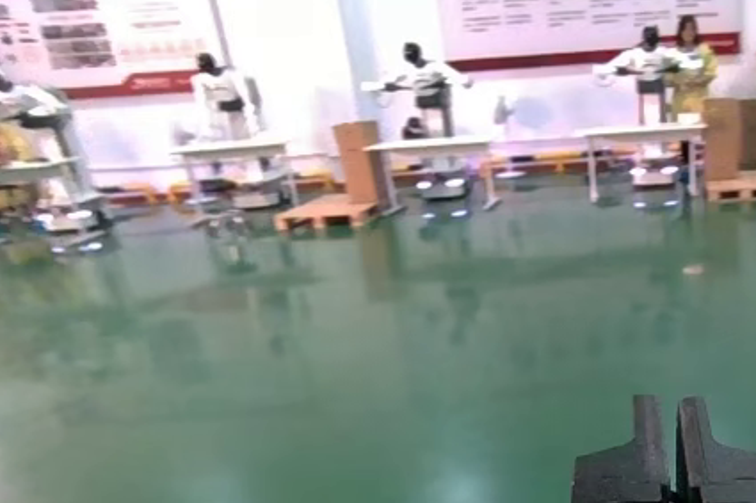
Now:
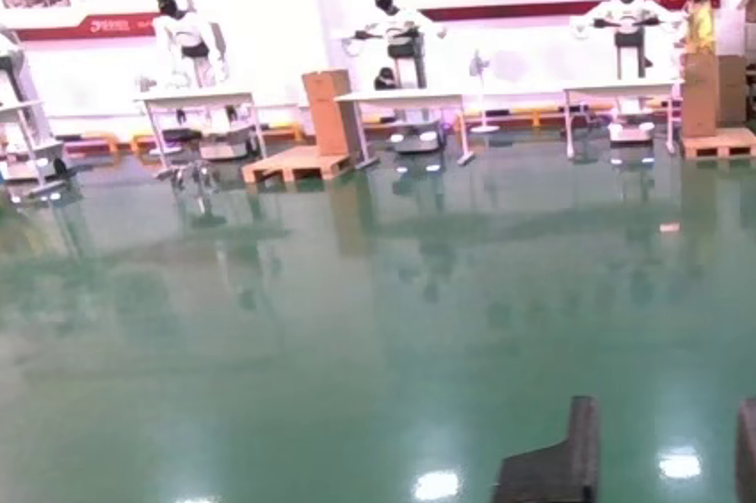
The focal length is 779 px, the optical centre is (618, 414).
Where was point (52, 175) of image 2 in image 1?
[94, 225]
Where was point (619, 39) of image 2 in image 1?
[642, 86]
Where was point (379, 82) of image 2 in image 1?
[407, 132]
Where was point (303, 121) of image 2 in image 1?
[333, 170]
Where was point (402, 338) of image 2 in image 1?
[429, 384]
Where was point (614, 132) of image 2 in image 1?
[637, 176]
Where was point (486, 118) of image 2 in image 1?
[511, 164]
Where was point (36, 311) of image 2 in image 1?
[75, 359]
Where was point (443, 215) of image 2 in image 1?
[469, 260]
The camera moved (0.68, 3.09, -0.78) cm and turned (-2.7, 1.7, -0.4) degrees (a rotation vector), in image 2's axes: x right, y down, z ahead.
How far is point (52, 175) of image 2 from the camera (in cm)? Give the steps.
Same point in image 1: (94, 225)
Lens distortion: too large to triangulate
Depth by eye ~ 632.1 cm
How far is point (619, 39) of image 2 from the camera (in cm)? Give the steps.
Same point in image 1: (642, 86)
Lens distortion: small
Without the rotation = (642, 86) rotated by (2.7, -1.7, 0.4) degrees = (622, 42)
Parallax in x = 622 - 619 = 3 px, too small to triangulate
Depth by eye ~ 655.1 cm
